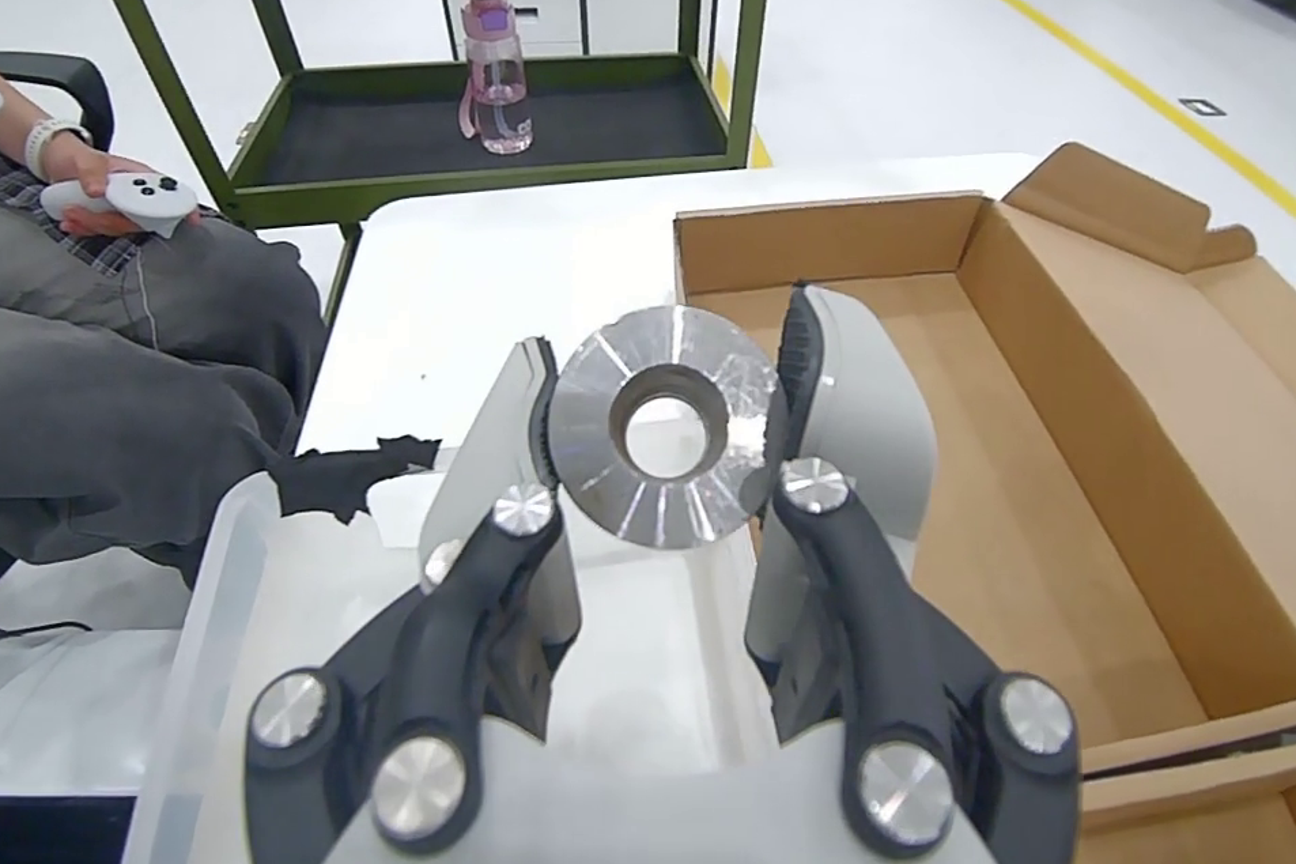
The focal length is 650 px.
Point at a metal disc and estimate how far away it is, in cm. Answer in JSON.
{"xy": [675, 351], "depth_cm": 11.5}
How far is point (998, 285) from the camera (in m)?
0.424
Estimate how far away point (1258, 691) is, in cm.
24.7
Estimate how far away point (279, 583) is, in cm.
32.0
